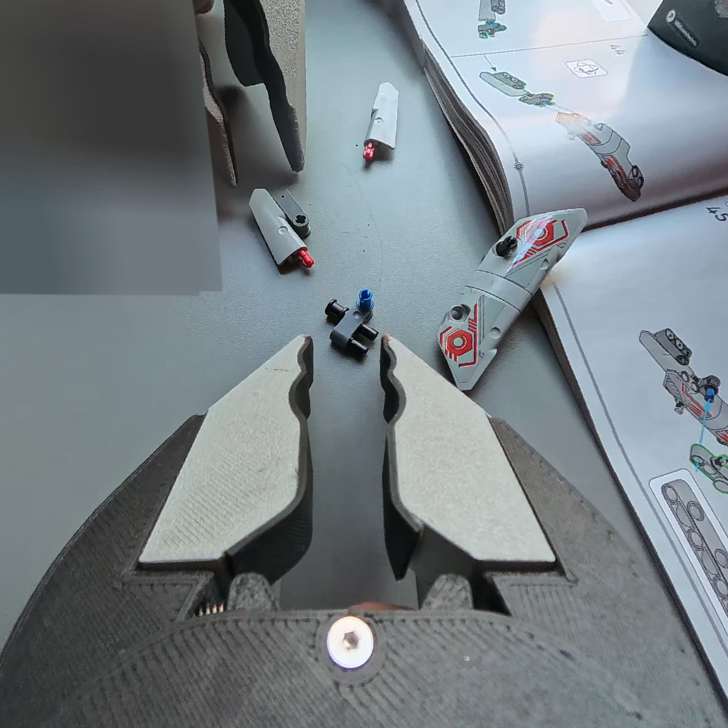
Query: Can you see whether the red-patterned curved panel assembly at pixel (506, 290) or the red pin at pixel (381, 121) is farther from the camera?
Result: the red pin
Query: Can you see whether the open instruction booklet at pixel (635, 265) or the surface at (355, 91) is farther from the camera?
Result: the surface at (355, 91)
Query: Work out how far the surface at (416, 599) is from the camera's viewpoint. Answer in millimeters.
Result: 133 mm
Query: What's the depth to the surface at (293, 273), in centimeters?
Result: 17.4 cm
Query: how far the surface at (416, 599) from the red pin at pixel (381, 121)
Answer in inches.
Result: 8.3 in
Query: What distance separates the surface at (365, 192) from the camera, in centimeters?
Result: 18.9 cm
